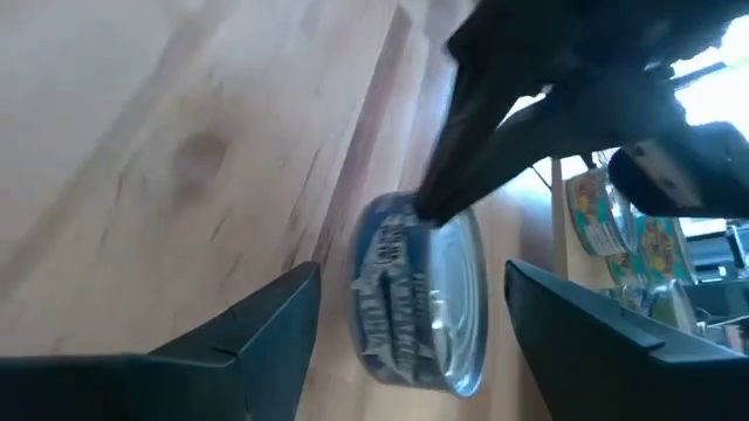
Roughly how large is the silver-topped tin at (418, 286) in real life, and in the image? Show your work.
Actual span ≈ 5.6 cm
Opposite edges: (418, 221), (418, 386)
Span in the image = 386 − 221 = 165 px
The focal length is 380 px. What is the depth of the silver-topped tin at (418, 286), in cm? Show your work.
Distance from the camera = focal length × actual span ÷ span in the image = 380 × 5.6 ÷ 165 = 12.9 cm
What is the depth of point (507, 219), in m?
0.36
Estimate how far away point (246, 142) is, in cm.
17.6
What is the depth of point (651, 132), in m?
0.13
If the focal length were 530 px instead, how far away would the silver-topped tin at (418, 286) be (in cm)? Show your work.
Distance from the camera = focal length × actual span ÷ span in the image = 530 × 5.6 ÷ 165 = 18.0 cm
